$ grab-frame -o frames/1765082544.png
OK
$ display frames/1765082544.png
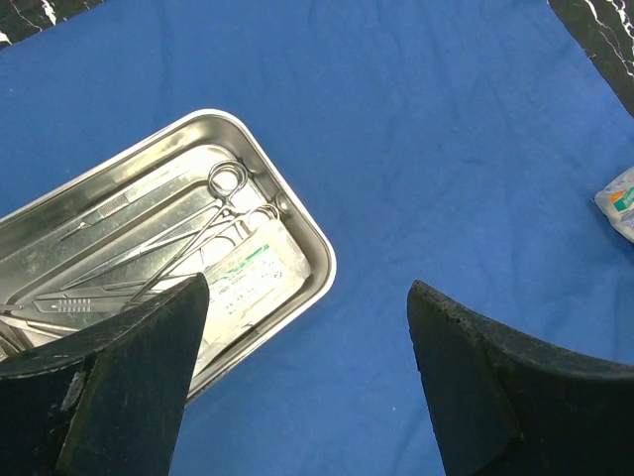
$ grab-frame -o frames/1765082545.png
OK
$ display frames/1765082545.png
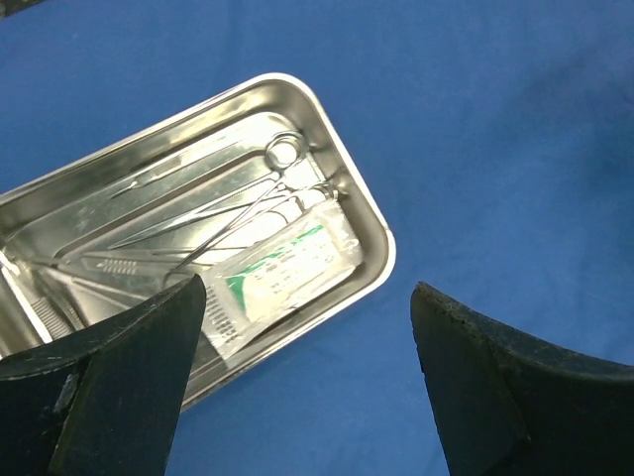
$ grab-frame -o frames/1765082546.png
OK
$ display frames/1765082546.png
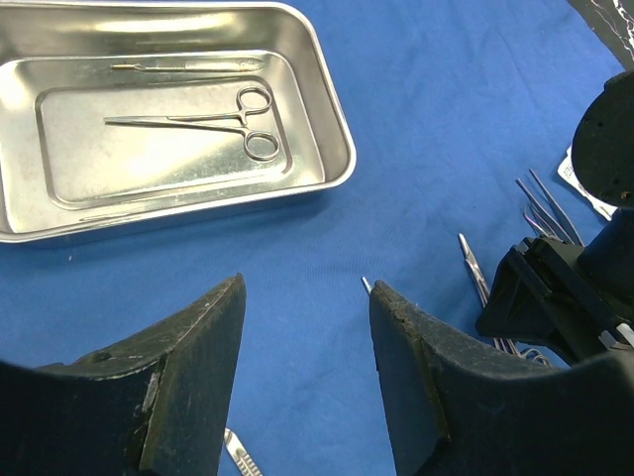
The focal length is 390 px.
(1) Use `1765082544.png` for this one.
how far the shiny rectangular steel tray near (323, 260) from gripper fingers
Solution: Close to 0.141 meters.
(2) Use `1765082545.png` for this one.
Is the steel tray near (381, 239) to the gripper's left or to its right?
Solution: My answer: right.
